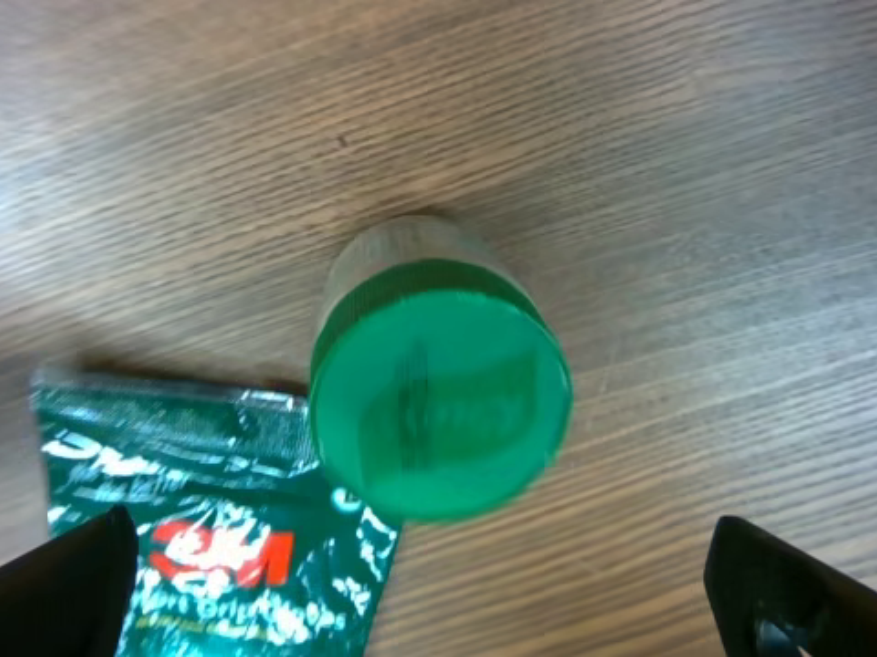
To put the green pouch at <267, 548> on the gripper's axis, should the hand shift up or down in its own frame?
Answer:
Down.
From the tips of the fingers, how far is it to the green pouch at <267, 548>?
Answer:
172 mm.
